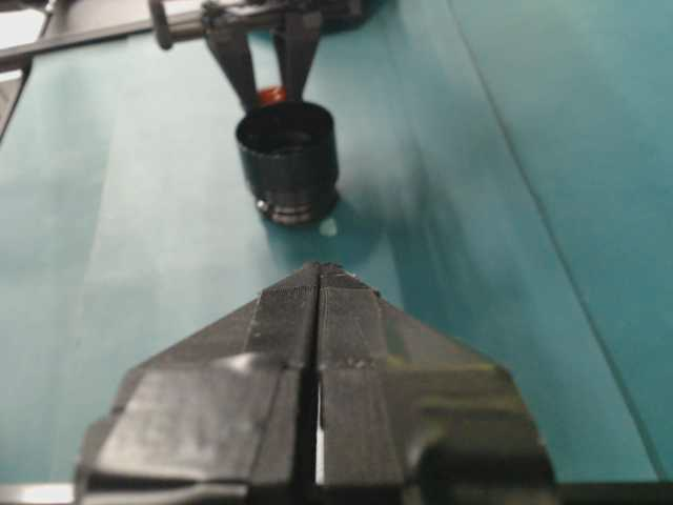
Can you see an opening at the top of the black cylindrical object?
Yes, its top is open.
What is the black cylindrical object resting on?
A flat teal surface
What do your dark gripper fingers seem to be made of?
Dark plastic or rubber
Is the camera closer to the point at (289, 312) than to the spot at (286, 160)?
Yes
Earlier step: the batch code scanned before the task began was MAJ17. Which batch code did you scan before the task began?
MAJ17
